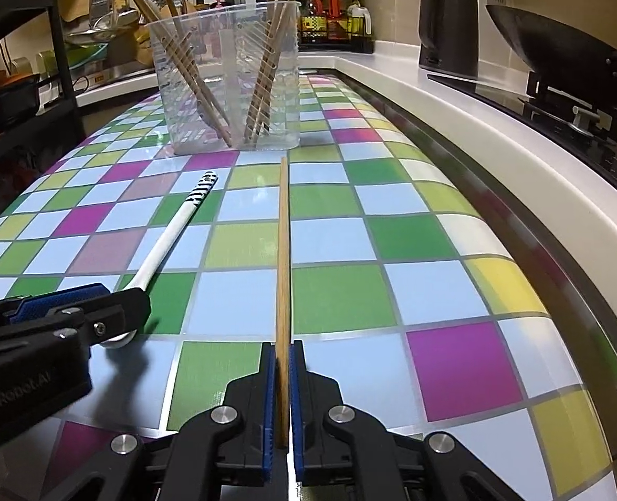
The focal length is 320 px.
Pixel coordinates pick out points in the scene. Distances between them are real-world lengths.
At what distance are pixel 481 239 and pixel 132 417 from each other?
22.4cm

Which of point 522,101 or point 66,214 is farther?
point 522,101

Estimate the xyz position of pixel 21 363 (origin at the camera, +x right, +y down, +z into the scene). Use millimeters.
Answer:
(-68, 26, 50)

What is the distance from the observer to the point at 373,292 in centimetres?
16.1

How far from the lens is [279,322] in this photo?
0.143 m

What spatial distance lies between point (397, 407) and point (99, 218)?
0.833 ft

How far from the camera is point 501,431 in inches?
3.84

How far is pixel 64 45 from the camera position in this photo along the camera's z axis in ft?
1.994

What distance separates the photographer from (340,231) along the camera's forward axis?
0.203m

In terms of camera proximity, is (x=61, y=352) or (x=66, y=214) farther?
(x=66, y=214)

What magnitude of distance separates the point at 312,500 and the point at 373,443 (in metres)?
0.045

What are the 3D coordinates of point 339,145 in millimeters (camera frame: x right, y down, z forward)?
(34, -111, 325)

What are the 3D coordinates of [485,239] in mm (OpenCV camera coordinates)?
(121, -9, 197)

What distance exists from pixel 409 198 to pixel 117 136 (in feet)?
1.390

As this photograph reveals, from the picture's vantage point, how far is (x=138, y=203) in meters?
0.242

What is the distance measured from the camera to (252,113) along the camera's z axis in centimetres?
30.5

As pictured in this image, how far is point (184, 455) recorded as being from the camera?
5.8 cm

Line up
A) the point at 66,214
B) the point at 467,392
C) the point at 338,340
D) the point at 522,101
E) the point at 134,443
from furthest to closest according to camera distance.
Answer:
the point at 522,101 → the point at 66,214 → the point at 338,340 → the point at 467,392 → the point at 134,443

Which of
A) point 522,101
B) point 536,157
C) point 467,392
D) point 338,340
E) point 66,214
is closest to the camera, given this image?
point 467,392

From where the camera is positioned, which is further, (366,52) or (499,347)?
(366,52)

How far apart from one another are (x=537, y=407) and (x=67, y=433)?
20.7cm

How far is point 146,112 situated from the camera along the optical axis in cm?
52.2

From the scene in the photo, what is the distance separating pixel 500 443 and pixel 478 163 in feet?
0.809
